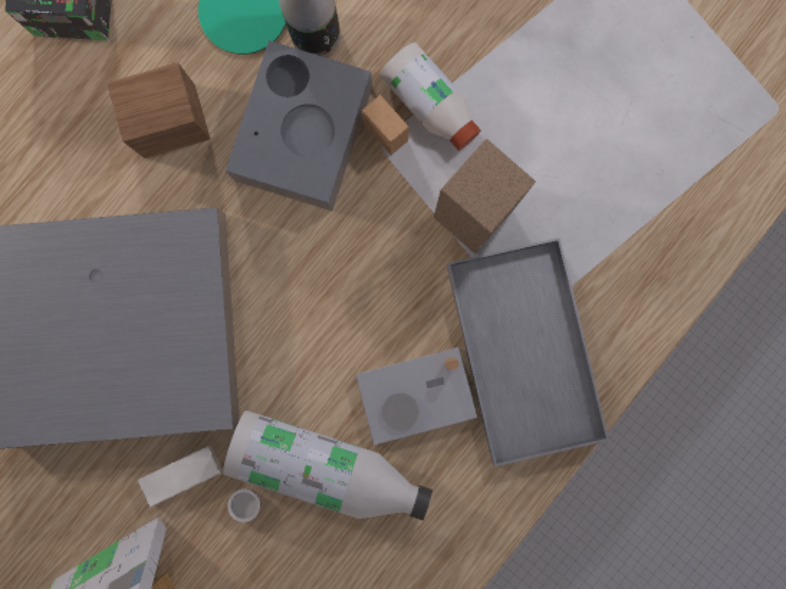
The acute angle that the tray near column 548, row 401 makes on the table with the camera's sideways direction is 77 degrees.
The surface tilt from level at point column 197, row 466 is 0 degrees.
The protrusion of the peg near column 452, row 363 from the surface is 1.7 inches.
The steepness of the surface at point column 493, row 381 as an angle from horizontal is 0 degrees.
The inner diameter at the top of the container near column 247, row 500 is 1.0 inches.
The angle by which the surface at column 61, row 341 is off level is 0 degrees.
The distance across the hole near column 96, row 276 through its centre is 0.5 inches.
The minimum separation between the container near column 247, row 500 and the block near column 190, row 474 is 0.9 inches.
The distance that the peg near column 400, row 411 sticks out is 0.3 inches.
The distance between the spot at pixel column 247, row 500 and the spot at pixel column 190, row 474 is 2.4 inches.
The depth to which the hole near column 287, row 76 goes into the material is 1.0 inches.
